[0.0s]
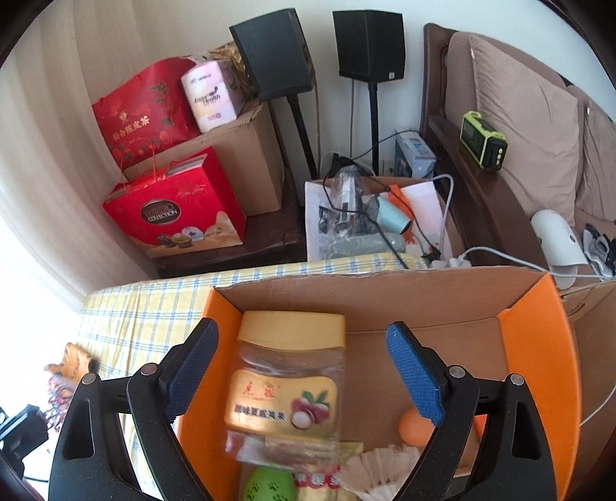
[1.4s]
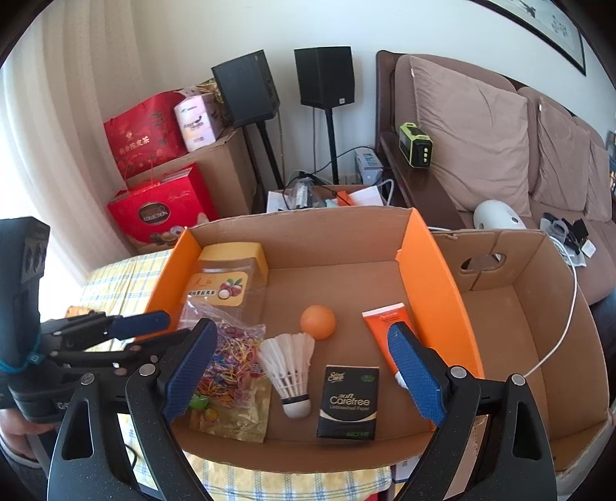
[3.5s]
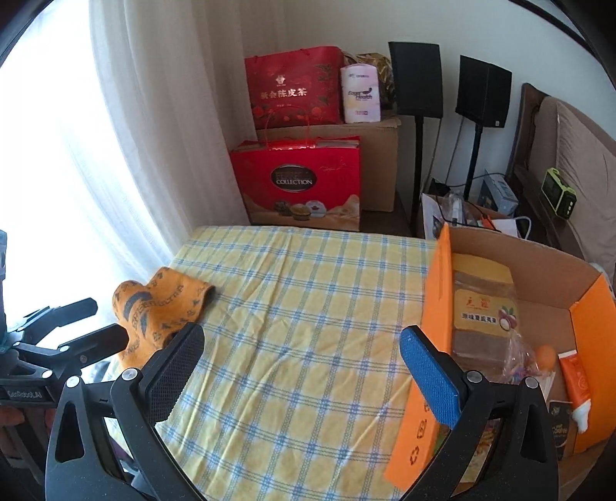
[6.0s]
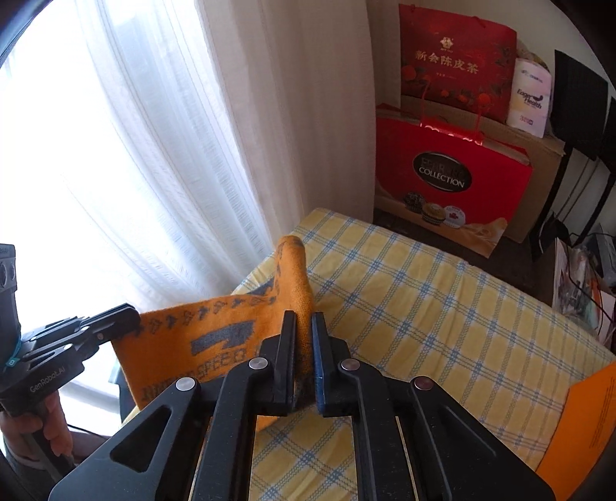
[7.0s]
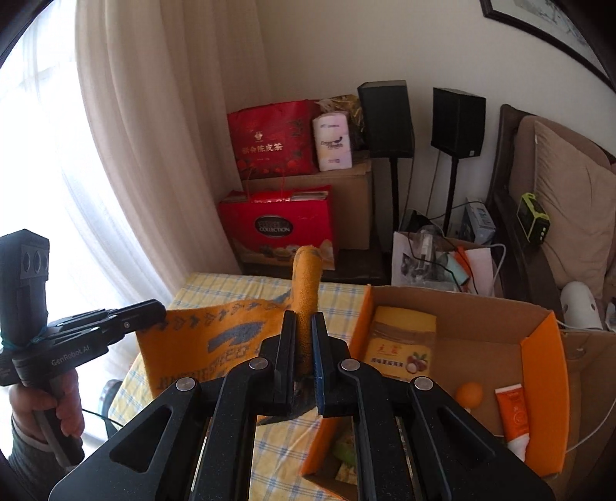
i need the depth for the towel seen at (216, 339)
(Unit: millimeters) 180 mm
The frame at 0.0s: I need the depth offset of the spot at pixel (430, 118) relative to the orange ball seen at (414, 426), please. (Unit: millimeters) 474 mm
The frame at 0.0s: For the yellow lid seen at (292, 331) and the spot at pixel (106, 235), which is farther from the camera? the spot at pixel (106, 235)
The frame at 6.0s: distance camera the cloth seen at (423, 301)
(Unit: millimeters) 205 mm
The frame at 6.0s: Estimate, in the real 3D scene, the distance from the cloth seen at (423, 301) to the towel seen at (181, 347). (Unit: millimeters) 221 mm
